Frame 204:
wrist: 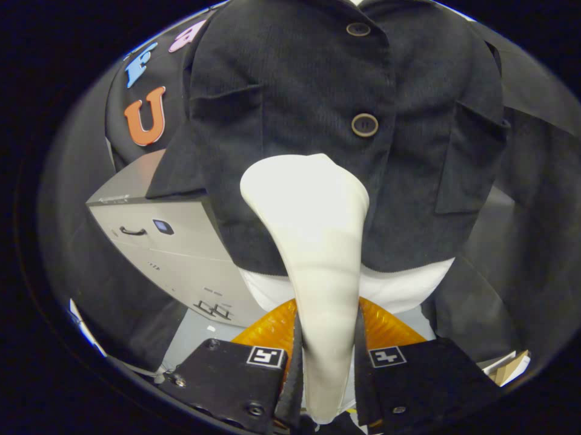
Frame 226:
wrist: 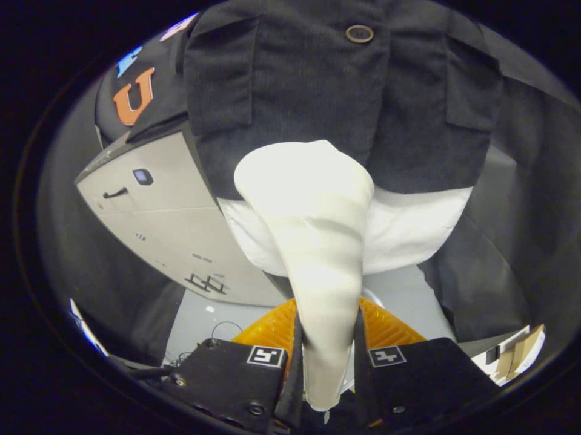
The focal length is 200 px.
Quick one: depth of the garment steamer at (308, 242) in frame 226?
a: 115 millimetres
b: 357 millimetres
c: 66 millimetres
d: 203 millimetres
a: 115 millimetres
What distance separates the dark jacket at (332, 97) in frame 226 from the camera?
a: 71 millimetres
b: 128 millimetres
b: 128 millimetres
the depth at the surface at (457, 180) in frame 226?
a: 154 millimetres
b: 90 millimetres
a: 154 millimetres
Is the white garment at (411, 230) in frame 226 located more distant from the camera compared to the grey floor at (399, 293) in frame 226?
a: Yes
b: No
b: No
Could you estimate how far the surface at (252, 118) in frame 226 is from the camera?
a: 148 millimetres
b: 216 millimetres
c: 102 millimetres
a: 148 millimetres
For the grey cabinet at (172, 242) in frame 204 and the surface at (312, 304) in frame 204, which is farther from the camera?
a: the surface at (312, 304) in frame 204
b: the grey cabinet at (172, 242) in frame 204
b: the grey cabinet at (172, 242) in frame 204
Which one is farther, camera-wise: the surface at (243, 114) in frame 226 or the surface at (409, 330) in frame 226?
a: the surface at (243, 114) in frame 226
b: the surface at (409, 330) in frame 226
a: the surface at (243, 114) in frame 226
